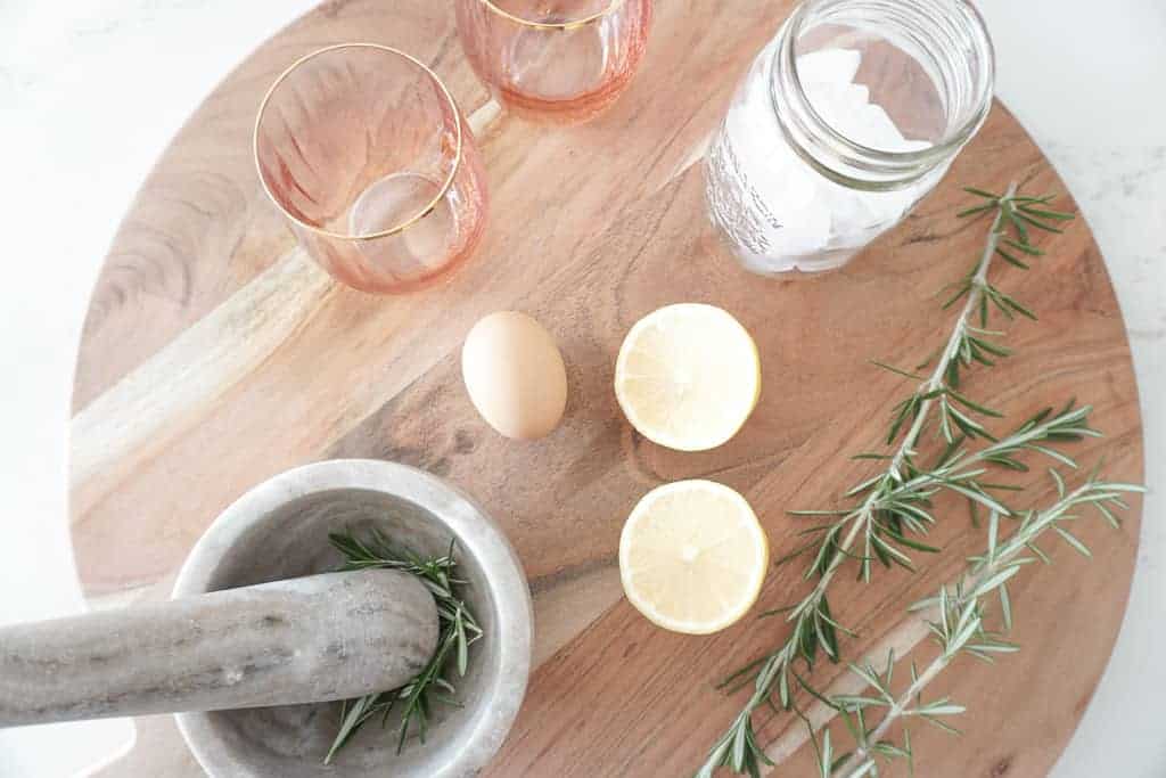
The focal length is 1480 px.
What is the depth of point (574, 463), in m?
0.647
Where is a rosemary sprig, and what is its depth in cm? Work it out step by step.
Position in the image: (448, 639)
Opposite edges: (399, 751), (413, 553)
Size in pixels = sqrt((413 - 399)^2 + (751 - 553)^2) = 198 px
Real size: about 8.1 cm
Distance = focal length * real size / size in pixels = 1480 * 8.1 / 198 = 60.5 cm
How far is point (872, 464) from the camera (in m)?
0.648
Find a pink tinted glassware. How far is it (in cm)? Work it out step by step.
Position in the image: (371, 166)
Opposite edges: (303, 57), (441, 275)
Size in pixels = sqrt((441 - 303)^2 + (275 - 57)^2) = 258 px
Real size: about 11.0 cm
Distance = focal length * real size / size in pixels = 1480 * 11.0 / 258 = 63.1 cm
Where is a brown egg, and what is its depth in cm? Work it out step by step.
Position in the image: (515, 375)
Opposite edges: (490, 313), (539, 436)
Size in pixels = sqrt((539 - 490)^2 + (436 - 313)^2) = 132 px
Real size: about 5.5 cm
Distance = focal length * real size / size in pixels = 1480 * 5.5 / 132 = 61.7 cm
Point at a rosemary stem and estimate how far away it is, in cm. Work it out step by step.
Position in the image: (895, 463)
Opposite edges: (746, 714), (1012, 187)
Size in pixels = sqrt((1012 - 746)^2 + (714 - 187)^2) = 590 px
Real size: about 25.2 cm
Distance = focal length * real size / size in pixels = 1480 * 25.2 / 590 = 63.2 cm
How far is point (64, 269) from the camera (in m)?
0.837
